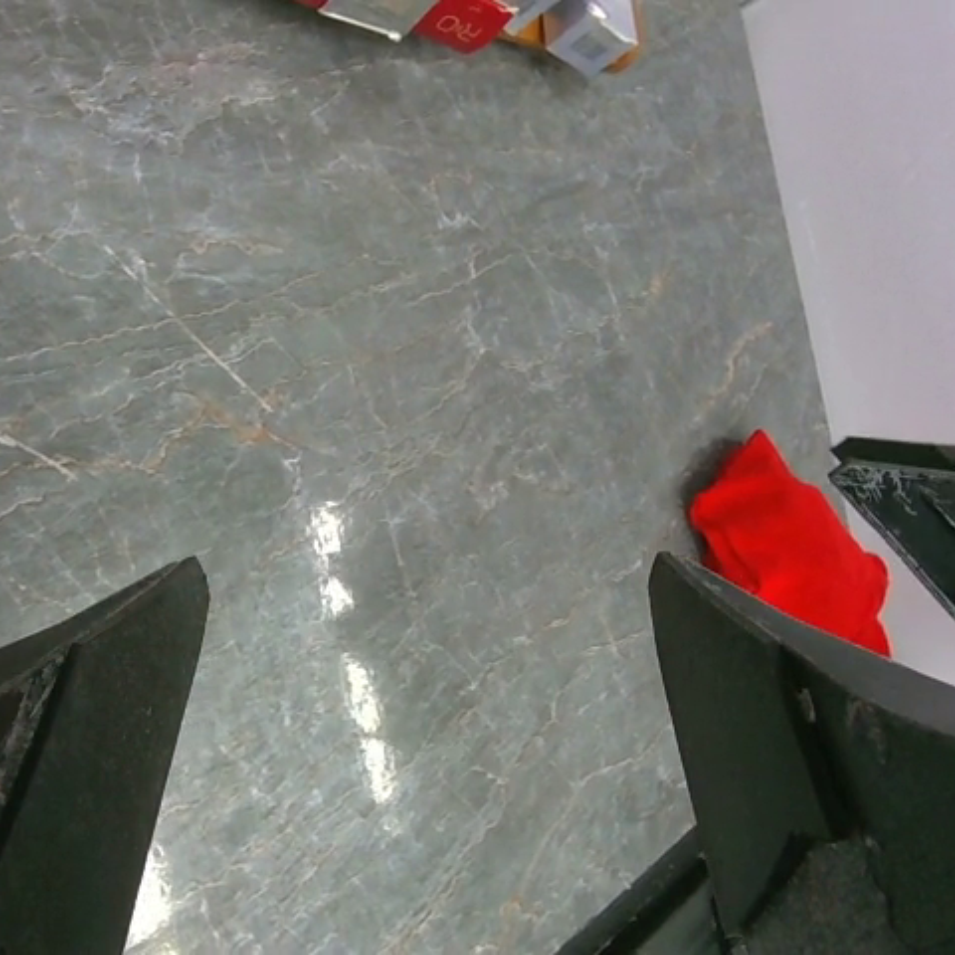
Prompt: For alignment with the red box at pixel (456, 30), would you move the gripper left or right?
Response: Right

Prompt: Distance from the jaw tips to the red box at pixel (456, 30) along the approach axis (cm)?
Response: 34.5 centimeters

